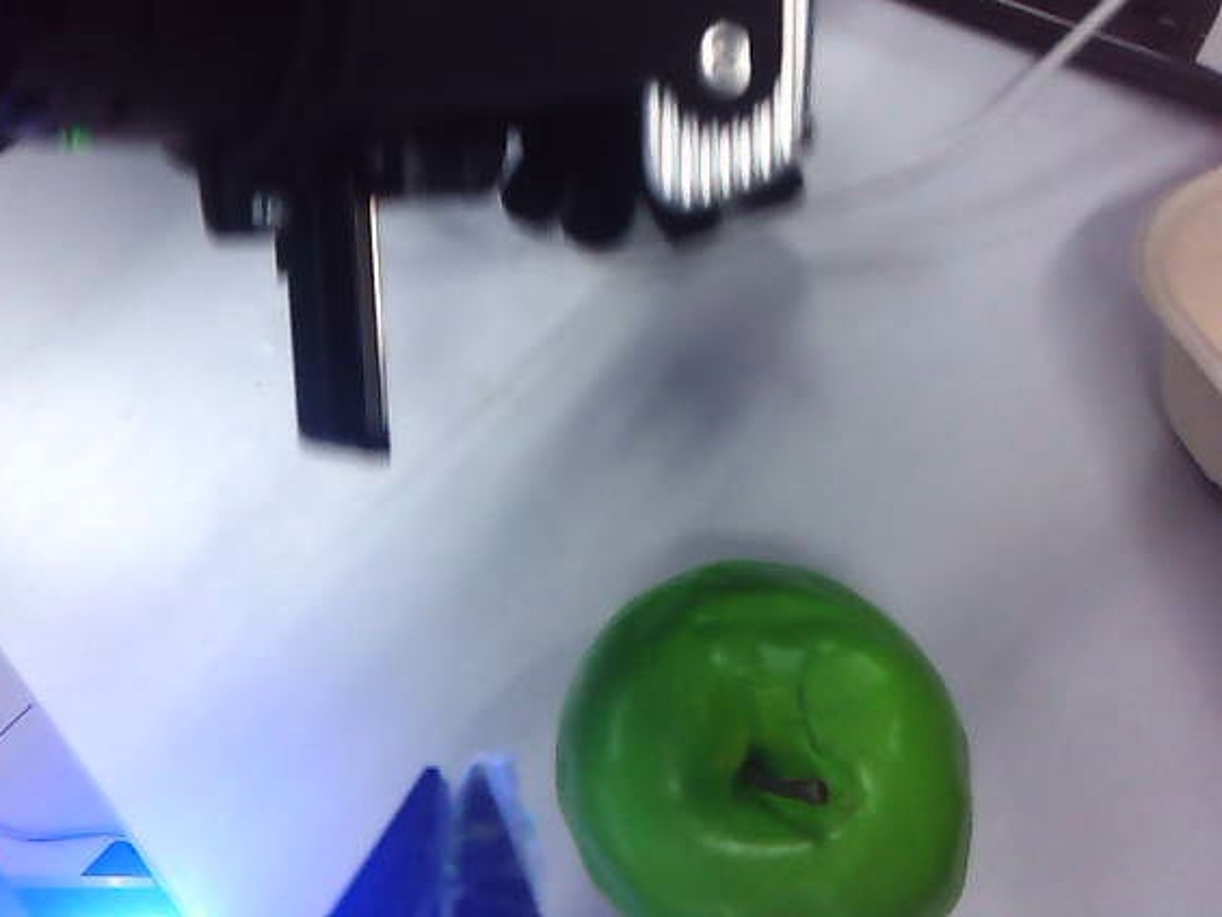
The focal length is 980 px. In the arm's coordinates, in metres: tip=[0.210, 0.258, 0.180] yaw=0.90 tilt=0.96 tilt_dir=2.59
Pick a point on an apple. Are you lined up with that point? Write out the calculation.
Apple: pixel (762, 742)
Going straight down, the gripper lands at: (584, 793)
Offset right in the image ≈ 0.032 m
Offset up in the image ≈ 0.009 m
Image right, in the arm's axes = (cos(yaw), sin(yaw)) = (cos(0.90), sin(0.90)) = (0.622, 0.783)
Image up, in the arm's axes = (-sin(yaw), cos(yaw)) = (-0.783, 0.622)
Move = offset right * image right + offset up * image up = 0.032 * (0.622, 0.783) + 0.009 * (-0.783, 0.622) = (0.013, 0.031) m
New position = tip + move = (0.210, 0.258) + (0.013, 0.031) = (0.223, 0.289) m
Length of the move = sqrt(0.013^2 + 0.031^2) = 0.034 m
Lined up (within 0.02 m)? 0.034 >= 0.02, so no
